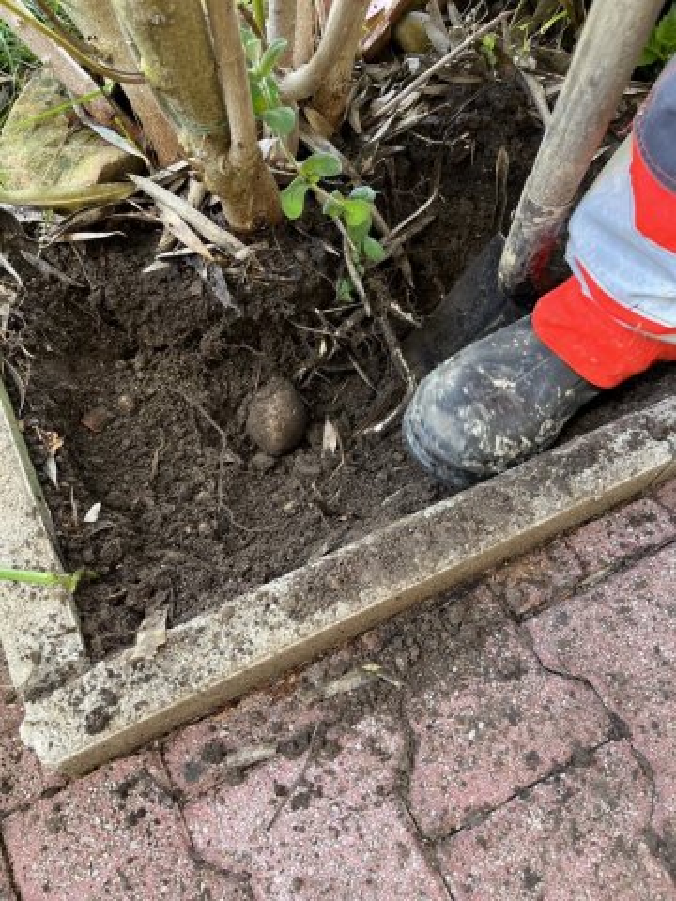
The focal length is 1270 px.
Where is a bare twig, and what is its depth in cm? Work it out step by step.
Location: (438, 66)
Opposite edges: (376, 117), (509, 14)
Size in the image = sqrt((509 - 376)^2 + (117 - 14)^2) = 168 px
Real size: about 15.1 cm
Depth = focal length * real size / size in the image = 1270 * 15.1 / 168 = 114.1 cm
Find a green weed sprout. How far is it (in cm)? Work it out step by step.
Location: (314, 166)
Opposite edges: (243, 29), (365, 267)
Size in the image = sqrt((365 - 243)^2 + (267 - 29)^2) = 267 px
Real size: about 21.2 cm
Depth = focal length * real size / size in the image = 1270 * 21.2 / 267 = 100.8 cm
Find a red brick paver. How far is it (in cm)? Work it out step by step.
Location: (491, 721)
Opposite edges: (430, 834), (528, 650)
Size in the image = sqrt((528 - 430)^2 + (834 - 650)^2) = 208 px
Real size: about 15.5 cm
Depth = focal length * real size / size in the image = 1270 * 15.5 / 208 = 94.6 cm
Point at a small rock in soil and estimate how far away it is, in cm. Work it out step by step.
Location: (276, 417)
Opposite edges: (273, 455), (280, 380)
Size in the image = sqrt((280 - 273)^2 + (455 - 380)^2) = 75 px
Real size: about 6.5 cm
Depth = focal length * real size / size in the image = 1270 * 6.5 / 75 = 110.1 cm
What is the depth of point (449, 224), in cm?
116.5
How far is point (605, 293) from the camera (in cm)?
99.4
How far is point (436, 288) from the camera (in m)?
1.182
